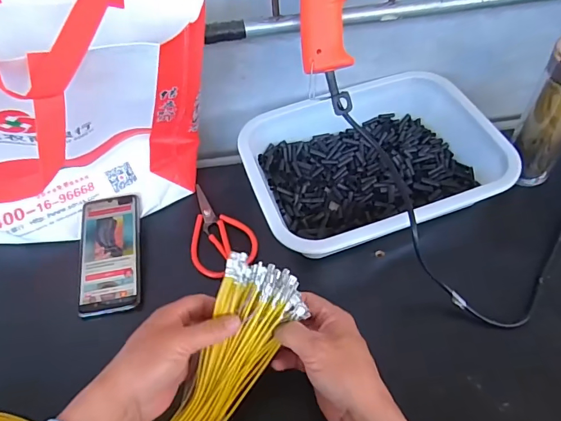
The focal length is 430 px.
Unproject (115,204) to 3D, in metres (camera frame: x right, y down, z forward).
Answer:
(-0.234, -0.008, 0.608)

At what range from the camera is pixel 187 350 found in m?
0.379

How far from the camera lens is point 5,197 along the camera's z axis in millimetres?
383

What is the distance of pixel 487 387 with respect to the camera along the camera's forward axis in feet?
1.493

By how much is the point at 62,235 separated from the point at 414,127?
0.537m

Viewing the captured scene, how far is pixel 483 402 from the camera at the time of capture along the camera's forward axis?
17.85 inches

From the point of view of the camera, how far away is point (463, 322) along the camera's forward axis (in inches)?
19.33

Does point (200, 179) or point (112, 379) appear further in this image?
point (200, 179)

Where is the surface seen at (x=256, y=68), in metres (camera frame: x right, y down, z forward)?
(-0.035, -0.206, 0.623)

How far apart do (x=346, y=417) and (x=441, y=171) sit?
0.361m

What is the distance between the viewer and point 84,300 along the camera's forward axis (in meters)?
0.539

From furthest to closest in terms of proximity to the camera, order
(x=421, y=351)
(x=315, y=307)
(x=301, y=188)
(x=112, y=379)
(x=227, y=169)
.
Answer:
(x=227, y=169) > (x=301, y=188) > (x=421, y=351) > (x=315, y=307) > (x=112, y=379)

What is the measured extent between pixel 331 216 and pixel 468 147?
222 mm

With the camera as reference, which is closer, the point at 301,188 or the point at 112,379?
the point at 112,379

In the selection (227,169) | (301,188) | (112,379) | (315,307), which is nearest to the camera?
(112,379)

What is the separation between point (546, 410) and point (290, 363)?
0.262m

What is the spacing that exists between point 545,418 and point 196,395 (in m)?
0.350

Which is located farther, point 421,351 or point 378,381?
point 421,351

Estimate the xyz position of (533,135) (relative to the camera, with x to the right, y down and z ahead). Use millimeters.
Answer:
(328, -96, 555)

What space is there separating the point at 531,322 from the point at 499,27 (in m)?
0.403

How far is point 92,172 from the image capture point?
24.52 inches

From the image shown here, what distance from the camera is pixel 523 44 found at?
0.634 meters

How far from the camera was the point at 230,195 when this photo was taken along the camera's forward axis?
63.0 cm
